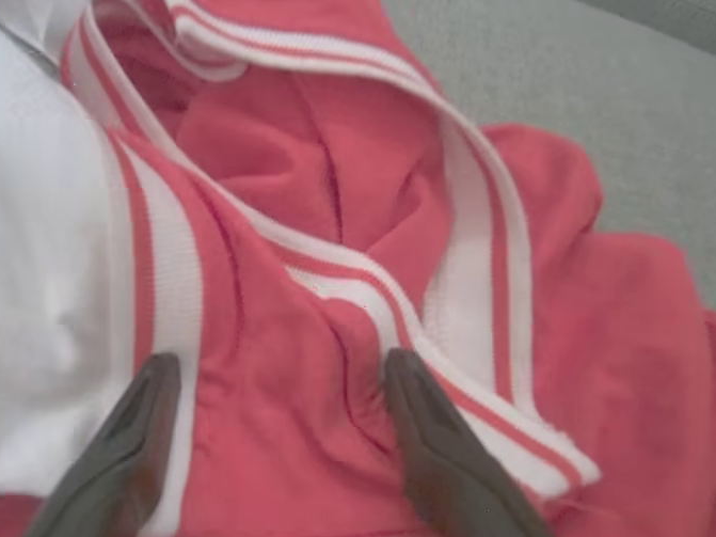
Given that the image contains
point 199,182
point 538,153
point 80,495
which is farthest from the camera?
point 538,153

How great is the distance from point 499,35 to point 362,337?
172mm

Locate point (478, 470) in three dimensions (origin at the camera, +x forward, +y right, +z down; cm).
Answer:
(7.5, 1.7, 2.9)

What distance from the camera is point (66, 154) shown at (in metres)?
0.09

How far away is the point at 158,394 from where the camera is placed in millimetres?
83

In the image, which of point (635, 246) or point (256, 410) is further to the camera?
point (635, 246)

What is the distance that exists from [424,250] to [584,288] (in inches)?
1.44

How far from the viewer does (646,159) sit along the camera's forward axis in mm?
203

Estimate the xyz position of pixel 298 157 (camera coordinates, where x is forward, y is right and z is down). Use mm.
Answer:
(112, -13, -23)

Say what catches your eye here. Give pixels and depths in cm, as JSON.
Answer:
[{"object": "garment", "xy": [288, 417], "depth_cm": 9.3}]

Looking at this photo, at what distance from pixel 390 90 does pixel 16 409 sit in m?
0.10

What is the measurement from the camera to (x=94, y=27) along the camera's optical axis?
11.8 cm

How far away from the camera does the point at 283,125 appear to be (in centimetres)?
11.8

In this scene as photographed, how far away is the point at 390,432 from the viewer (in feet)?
0.32

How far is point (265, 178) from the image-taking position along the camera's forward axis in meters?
0.11

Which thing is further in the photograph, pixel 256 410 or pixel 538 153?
pixel 538 153

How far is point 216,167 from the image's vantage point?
0.12 metres
